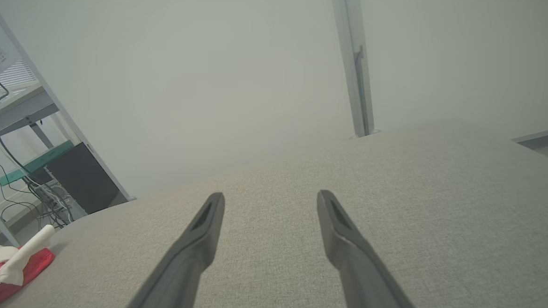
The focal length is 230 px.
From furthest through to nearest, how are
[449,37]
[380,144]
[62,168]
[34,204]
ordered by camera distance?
[34,204] → [62,168] → [449,37] → [380,144]

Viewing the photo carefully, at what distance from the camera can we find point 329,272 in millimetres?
229

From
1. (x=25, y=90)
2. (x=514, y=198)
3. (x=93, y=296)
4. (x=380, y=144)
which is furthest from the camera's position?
(x=25, y=90)

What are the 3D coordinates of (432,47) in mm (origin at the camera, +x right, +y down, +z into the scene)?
(444, -300, 681)

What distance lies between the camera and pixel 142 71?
74.7 cm

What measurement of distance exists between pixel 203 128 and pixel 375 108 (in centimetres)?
58.0

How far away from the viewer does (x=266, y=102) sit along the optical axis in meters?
0.770

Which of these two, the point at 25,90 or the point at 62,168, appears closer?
the point at 25,90

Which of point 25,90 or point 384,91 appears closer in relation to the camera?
point 384,91

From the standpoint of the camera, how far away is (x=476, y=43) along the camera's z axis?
0.670 m

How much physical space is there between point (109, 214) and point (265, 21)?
658 mm

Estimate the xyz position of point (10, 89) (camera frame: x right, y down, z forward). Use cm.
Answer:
(-120.9, -30.1, 100.7)

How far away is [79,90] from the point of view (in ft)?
2.570

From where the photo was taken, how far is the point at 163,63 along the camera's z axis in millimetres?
735

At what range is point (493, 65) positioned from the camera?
0.690 metres

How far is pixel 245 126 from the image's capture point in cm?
80.7

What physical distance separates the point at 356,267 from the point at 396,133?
1.498 ft

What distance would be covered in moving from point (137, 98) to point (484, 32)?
3.456 feet

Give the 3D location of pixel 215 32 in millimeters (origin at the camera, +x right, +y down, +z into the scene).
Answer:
(-170, -349, 694)

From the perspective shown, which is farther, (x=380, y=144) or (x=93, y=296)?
(x=380, y=144)

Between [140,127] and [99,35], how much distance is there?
296mm

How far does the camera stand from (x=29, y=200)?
2037 millimetres

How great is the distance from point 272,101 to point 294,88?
0.082m
